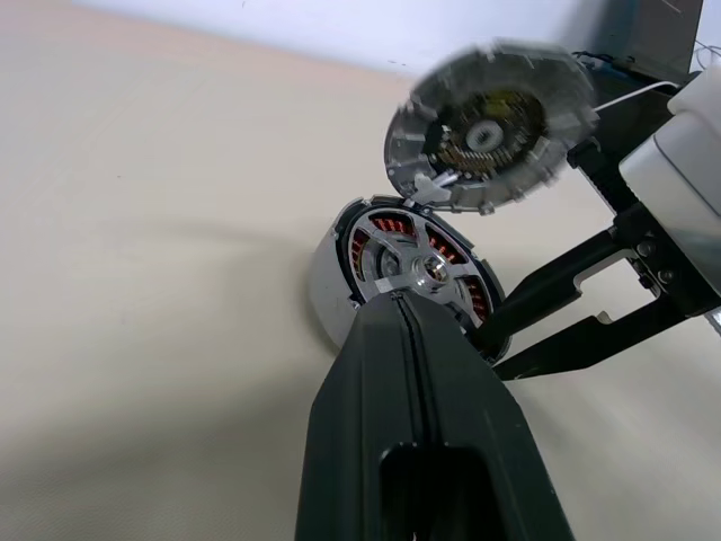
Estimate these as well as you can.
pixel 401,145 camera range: 17.1 centimetres.
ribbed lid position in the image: 489,111
